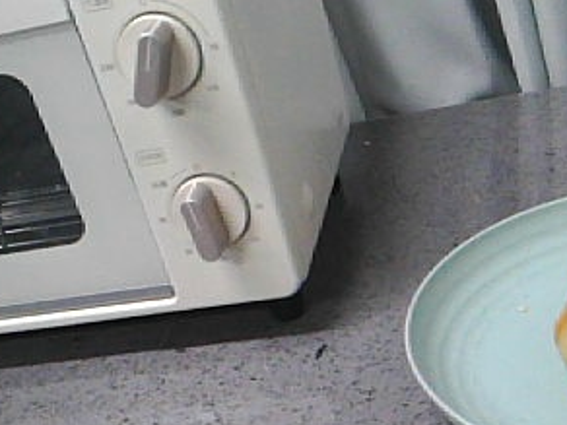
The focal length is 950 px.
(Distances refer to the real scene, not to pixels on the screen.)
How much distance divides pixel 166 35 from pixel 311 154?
0.135m

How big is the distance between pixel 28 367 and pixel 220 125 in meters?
0.188

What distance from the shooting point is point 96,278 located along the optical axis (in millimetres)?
479

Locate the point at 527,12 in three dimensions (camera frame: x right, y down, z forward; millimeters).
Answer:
(168, -138, 664)

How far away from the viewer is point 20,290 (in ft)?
1.610

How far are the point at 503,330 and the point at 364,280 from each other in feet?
0.326

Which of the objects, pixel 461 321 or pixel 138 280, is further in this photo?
pixel 138 280

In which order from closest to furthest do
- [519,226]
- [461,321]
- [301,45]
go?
[461,321], [519,226], [301,45]

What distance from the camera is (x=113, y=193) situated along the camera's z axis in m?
0.456

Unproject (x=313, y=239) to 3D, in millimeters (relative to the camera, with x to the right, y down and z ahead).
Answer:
(15, 14, 482)

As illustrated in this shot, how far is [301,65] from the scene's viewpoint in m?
0.514

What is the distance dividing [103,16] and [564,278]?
9.56 inches

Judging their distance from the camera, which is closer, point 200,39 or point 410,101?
point 200,39

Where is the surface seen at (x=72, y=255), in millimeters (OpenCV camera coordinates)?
(-106, 22, 476)

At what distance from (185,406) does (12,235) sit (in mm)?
126

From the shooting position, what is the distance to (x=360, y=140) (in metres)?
0.683

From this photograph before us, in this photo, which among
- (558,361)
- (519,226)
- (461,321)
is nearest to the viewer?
(558,361)

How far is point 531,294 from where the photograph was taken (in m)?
0.447

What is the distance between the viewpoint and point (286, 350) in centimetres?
46.2

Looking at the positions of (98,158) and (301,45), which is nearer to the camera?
(98,158)

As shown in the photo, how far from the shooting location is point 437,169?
1.992 feet

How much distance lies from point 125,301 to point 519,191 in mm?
238

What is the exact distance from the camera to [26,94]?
440 millimetres
